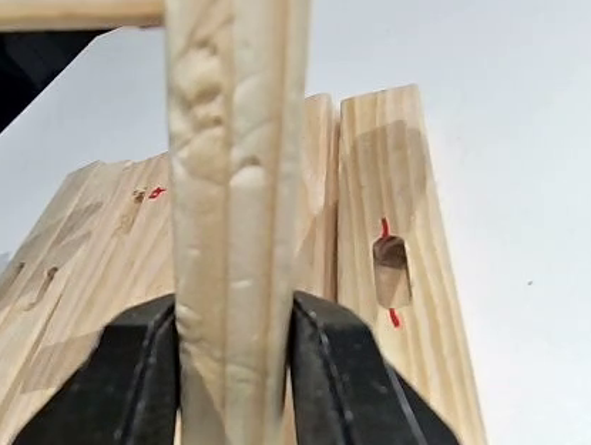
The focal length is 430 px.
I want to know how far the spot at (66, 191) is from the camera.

30.0 centimetres.

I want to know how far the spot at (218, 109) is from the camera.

7.2 centimetres.

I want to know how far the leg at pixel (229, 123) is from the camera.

7.2 centimetres.

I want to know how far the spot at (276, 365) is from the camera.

8.4 centimetres.

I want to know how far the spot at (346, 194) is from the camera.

17.6 centimetres.

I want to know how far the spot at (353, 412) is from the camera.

6.0 centimetres.

